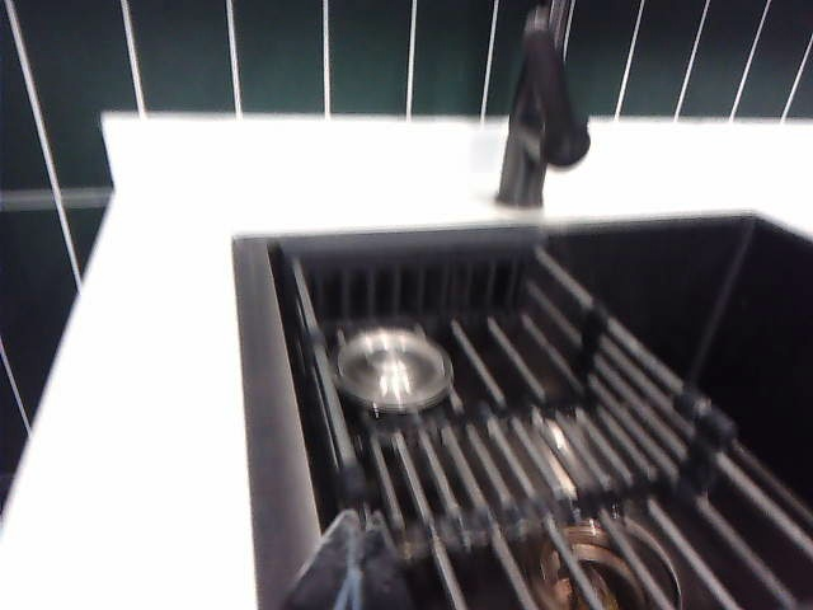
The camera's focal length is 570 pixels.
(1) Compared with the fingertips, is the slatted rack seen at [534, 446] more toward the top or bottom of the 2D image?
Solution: Top.
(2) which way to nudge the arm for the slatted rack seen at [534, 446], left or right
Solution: Right!
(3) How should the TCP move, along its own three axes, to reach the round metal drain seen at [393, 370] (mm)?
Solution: Left by 9 mm, down by 145 mm, forward by 252 mm.
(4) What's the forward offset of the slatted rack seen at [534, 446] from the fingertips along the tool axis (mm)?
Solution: About 205 mm.
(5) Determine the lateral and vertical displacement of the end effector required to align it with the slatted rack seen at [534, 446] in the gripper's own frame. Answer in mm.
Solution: Right by 79 mm, down by 168 mm.
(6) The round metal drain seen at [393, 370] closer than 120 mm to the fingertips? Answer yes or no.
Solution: No.
